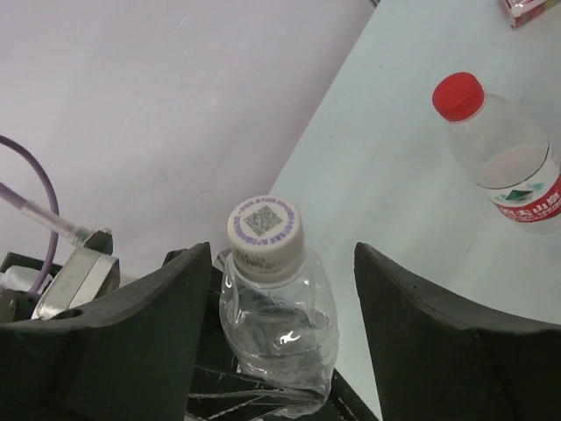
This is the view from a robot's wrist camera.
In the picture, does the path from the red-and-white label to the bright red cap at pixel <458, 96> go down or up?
up
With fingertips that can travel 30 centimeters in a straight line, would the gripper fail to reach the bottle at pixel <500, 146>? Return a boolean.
false
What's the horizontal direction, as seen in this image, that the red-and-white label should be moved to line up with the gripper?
left
